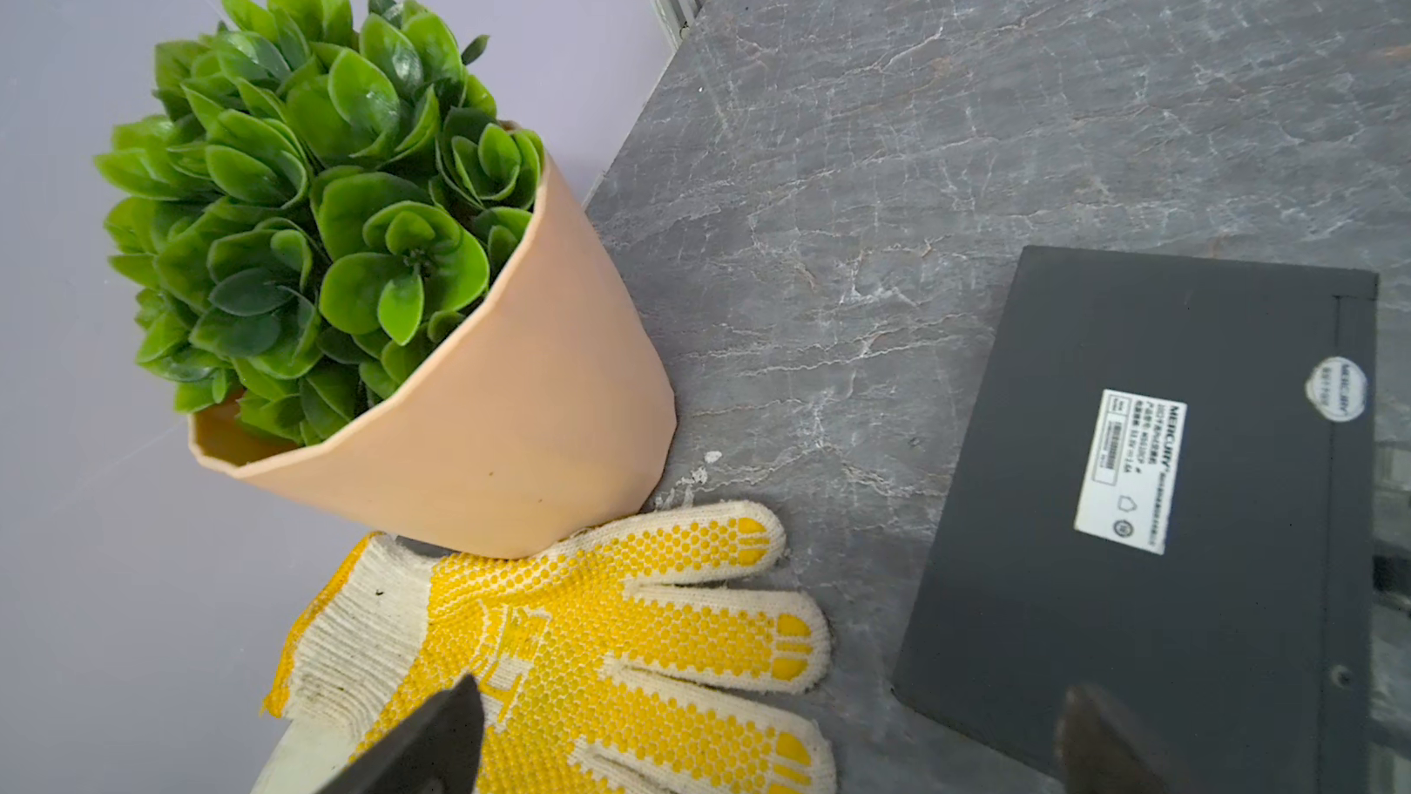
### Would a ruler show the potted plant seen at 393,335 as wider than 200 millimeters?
no

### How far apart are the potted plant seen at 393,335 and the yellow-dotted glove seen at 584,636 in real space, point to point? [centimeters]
12.7

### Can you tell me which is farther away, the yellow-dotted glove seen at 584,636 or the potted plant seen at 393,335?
yellow-dotted glove

